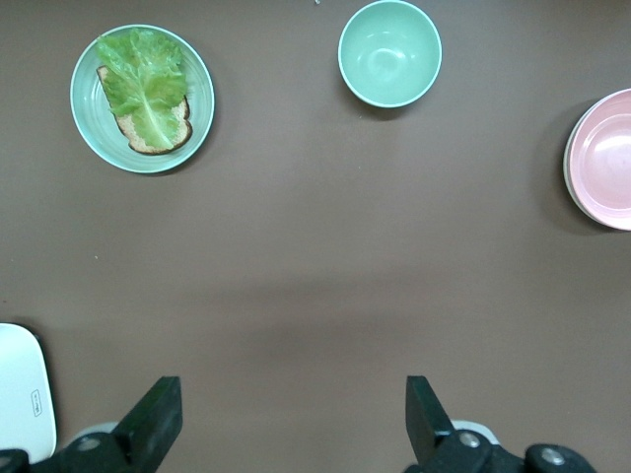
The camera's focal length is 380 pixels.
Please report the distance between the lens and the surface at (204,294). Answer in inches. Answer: 22.8
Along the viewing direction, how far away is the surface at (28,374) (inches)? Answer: 21.8
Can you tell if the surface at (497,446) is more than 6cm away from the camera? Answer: Yes
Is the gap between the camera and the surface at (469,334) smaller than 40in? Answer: Yes
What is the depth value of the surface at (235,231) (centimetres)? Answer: 56.8
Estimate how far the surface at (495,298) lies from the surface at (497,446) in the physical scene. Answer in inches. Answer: 20.6
